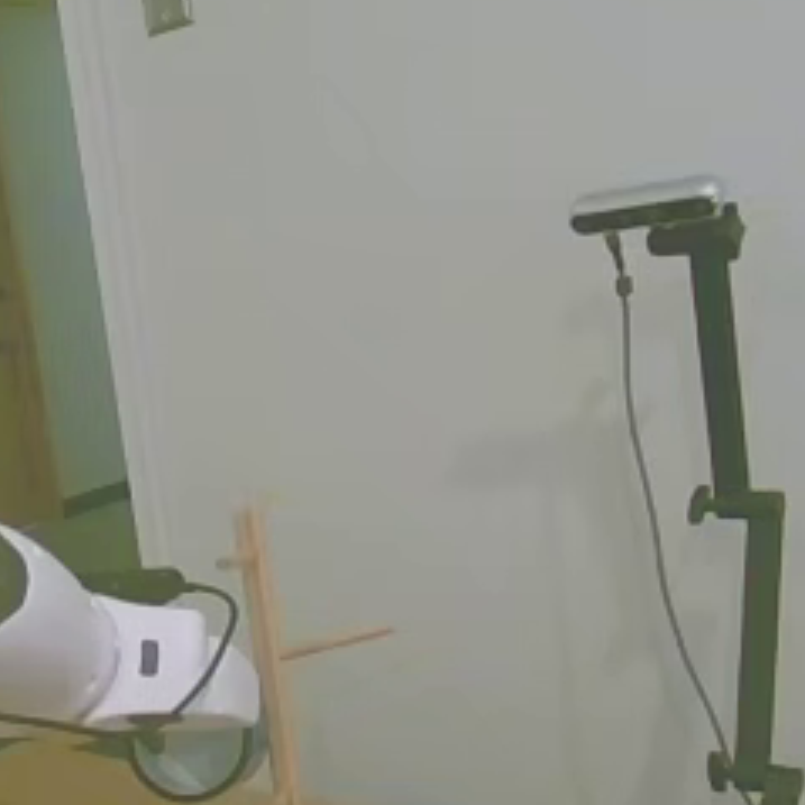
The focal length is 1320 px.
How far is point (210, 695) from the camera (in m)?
0.777
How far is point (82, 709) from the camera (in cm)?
73.5
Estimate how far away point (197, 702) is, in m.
0.753
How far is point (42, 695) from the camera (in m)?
0.694
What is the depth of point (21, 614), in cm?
64.0
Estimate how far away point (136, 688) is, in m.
0.752
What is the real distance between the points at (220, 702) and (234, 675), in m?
0.023
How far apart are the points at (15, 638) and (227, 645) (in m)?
0.184
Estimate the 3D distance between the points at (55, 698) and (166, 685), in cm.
7.1
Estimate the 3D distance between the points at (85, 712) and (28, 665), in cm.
8.7
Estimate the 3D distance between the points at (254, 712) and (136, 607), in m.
0.108
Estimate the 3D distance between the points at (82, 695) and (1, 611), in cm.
10.9
